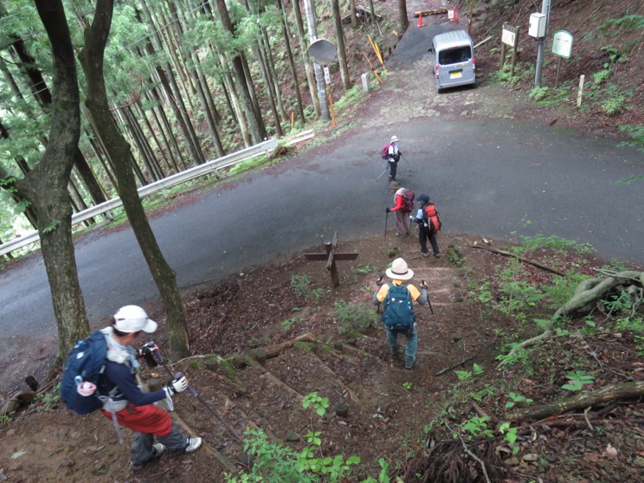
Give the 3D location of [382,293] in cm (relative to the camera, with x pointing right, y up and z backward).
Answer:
(86, -75, -561)

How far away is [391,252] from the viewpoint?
9.20 m

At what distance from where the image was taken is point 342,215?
11.4 meters

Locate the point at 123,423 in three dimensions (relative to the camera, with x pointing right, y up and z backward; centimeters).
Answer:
(-196, -180, -391)

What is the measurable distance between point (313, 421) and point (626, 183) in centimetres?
969

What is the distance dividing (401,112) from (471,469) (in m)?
15.5

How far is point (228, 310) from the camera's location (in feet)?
30.3

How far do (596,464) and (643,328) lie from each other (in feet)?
6.88

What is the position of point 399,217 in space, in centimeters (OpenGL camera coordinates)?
(194, 60, -977)

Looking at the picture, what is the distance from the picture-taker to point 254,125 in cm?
1958

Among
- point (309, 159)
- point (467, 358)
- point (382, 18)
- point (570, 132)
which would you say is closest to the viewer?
point (467, 358)

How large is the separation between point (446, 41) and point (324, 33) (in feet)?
59.0

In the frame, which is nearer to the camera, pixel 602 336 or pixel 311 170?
pixel 602 336

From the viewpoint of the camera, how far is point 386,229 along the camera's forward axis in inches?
409

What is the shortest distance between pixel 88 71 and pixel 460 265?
7681 mm

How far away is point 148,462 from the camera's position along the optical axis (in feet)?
14.0

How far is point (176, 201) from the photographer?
14.7m

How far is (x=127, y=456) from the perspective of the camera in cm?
441

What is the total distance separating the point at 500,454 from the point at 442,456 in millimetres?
466

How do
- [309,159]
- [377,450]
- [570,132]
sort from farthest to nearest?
1. [309,159]
2. [570,132]
3. [377,450]

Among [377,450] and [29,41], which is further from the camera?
[29,41]

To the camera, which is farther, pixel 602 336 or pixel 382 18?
pixel 382 18

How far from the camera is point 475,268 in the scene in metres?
8.24
